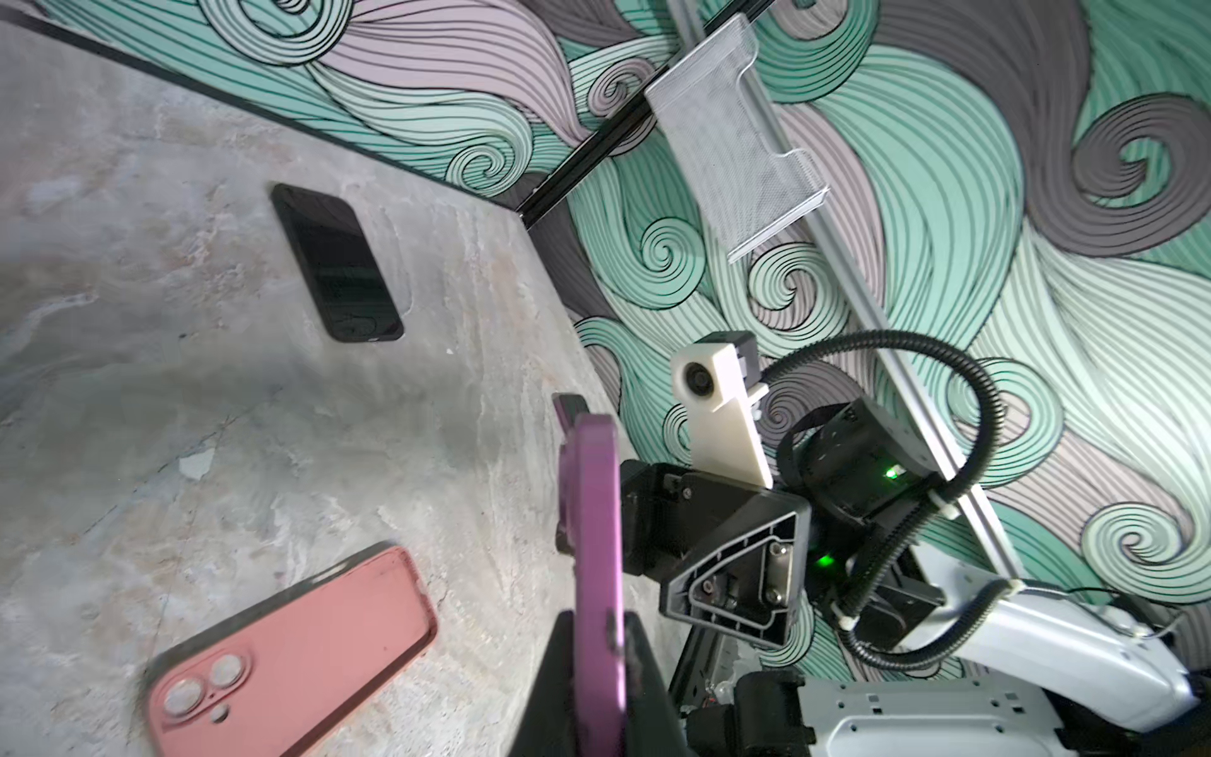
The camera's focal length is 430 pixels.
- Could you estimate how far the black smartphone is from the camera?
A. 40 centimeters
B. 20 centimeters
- A
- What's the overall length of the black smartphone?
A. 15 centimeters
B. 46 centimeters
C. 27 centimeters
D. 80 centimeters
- A
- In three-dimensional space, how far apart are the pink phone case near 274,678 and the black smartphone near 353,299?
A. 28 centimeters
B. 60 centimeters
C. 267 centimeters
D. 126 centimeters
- A
